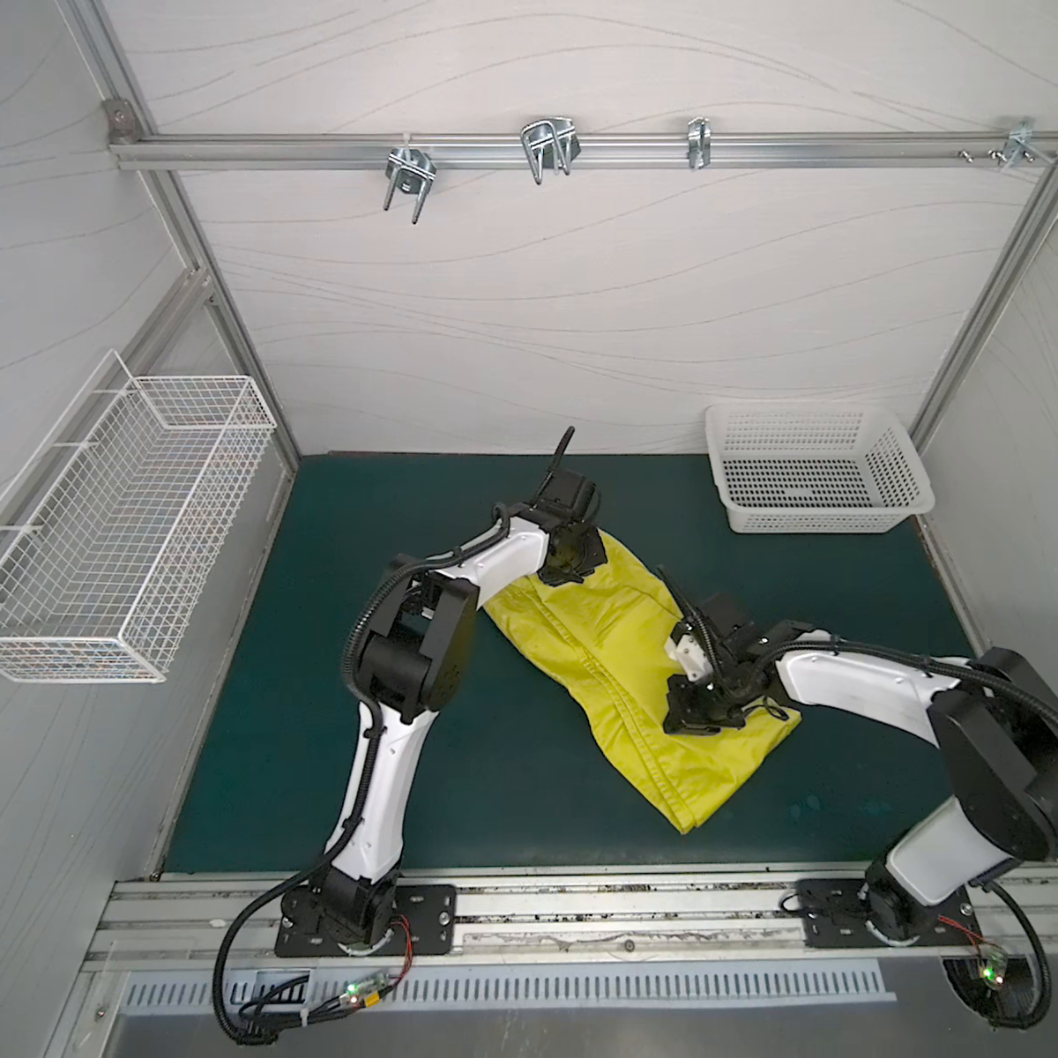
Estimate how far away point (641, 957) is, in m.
0.73
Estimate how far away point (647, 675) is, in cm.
92.8
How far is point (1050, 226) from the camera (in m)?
0.90
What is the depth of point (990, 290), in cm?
98.5
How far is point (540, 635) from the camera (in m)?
0.97
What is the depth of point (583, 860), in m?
0.81
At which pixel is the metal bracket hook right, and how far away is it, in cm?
(1020, 137), 77.8 cm
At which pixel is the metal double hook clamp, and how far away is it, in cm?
(553, 145), 78.2 cm
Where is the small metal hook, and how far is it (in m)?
(698, 155), 0.792 m
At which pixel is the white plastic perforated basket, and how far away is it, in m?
(855, 469), 1.214 m
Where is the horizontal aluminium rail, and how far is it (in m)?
(1031, 148), 0.756 m
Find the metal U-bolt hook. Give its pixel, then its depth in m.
(412, 170), 0.805 m
